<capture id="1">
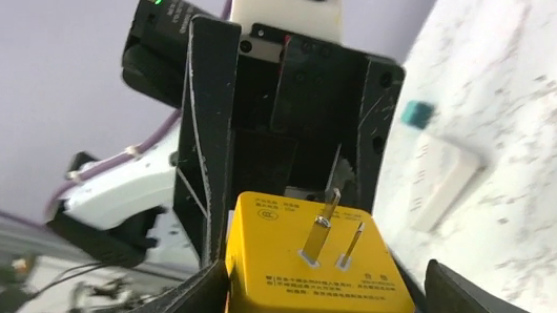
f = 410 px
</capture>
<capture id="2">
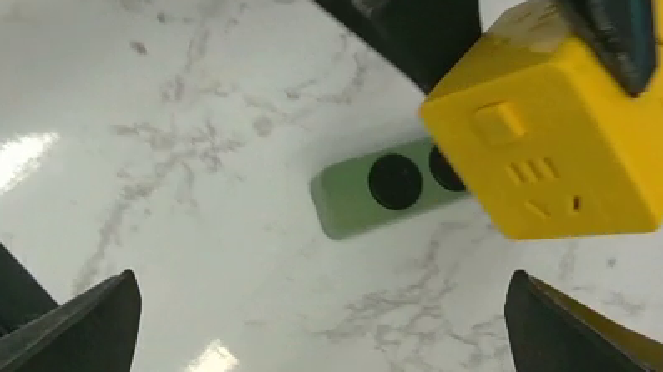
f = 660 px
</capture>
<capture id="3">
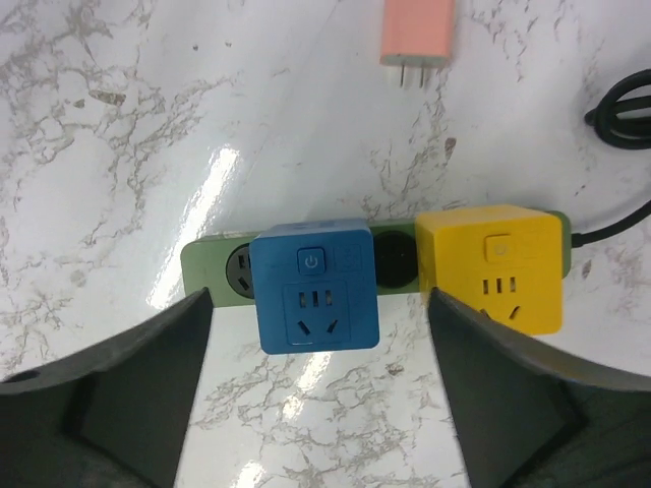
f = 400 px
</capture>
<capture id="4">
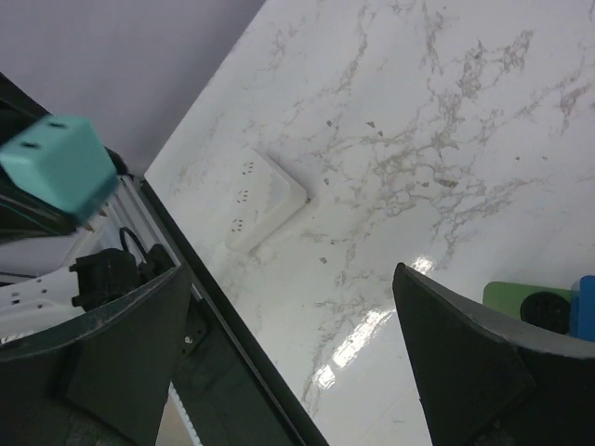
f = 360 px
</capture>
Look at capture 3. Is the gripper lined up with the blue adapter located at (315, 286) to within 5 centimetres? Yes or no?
yes
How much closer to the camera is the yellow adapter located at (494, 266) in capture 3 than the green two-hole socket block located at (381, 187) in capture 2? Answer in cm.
23.3 centimetres
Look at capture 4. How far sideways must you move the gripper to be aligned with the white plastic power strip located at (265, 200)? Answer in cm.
3.6 centimetres left
